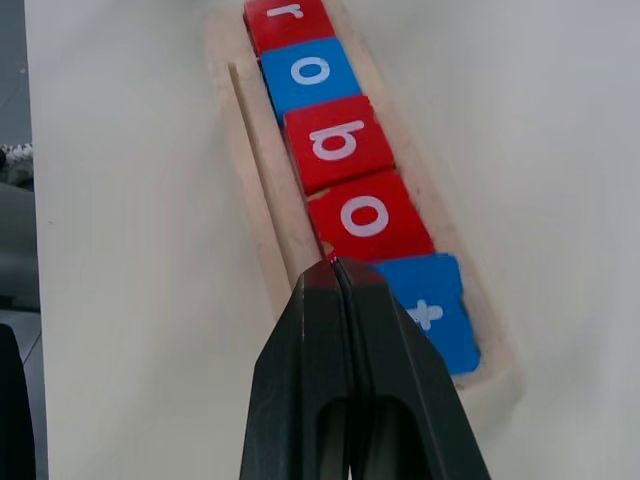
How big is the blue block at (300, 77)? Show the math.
Actual size ~ 3.1 cm
Edges: (269, 90), (347, 59)
Size in the image = sqrt((347 - 269)**2 + (90 - 59)**2) = 84 px
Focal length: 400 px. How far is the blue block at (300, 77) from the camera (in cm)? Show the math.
Distance from the camera = focal length * actual size / size in the image = 400 * 3.1 / 84 = 14.8 cm
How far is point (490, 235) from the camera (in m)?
0.125
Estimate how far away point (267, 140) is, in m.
0.139
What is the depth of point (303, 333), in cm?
6.5
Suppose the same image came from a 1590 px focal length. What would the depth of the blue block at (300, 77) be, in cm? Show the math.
Distance from the camera = focal length * actual size / size in the image = 1590 * 3.1 / 84 = 58.7 cm
